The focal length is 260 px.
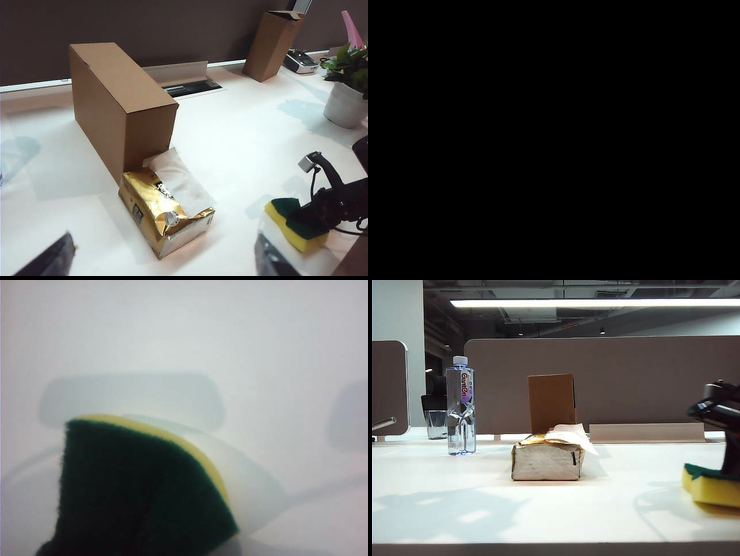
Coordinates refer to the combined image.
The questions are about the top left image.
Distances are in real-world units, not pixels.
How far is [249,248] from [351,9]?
5.293 ft

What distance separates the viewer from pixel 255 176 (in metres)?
0.588

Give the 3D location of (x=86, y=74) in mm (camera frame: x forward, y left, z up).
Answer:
(456, 179, 112)

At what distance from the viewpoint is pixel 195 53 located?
91.3 cm

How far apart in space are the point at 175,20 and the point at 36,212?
2.046ft

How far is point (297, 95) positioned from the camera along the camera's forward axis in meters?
1.014

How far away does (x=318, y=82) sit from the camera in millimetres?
1205

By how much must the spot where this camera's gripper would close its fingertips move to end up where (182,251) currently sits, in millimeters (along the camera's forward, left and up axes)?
(313, 2, -138)

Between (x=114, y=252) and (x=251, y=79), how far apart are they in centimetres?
84.3

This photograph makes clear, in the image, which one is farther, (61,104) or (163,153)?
(61,104)

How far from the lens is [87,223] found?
408 millimetres

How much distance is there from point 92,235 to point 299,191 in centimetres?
43.6

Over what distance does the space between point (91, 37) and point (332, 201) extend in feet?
2.079

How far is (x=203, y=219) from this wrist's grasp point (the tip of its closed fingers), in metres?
0.324

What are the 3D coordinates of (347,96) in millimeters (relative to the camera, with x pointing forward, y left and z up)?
(822, -497, 133)

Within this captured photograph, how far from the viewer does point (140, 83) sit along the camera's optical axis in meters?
0.434

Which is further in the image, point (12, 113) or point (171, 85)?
point (171, 85)

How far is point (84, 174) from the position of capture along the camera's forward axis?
18.95 inches

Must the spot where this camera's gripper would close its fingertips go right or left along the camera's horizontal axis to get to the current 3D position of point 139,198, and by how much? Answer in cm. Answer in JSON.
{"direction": "left", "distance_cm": 6.7}

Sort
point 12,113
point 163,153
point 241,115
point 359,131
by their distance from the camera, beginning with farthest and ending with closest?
point 359,131 > point 241,115 > point 12,113 > point 163,153

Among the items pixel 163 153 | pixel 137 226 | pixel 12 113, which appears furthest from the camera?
pixel 12 113

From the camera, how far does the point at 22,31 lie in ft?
1.805

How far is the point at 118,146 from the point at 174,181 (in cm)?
10.7

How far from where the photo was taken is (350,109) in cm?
83.4

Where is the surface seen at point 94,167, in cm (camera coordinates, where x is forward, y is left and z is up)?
(49.8, 18.0, -5.6)

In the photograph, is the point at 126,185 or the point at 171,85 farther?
the point at 171,85

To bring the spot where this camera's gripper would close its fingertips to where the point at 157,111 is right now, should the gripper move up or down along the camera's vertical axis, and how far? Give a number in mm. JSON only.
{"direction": "up", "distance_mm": 80}
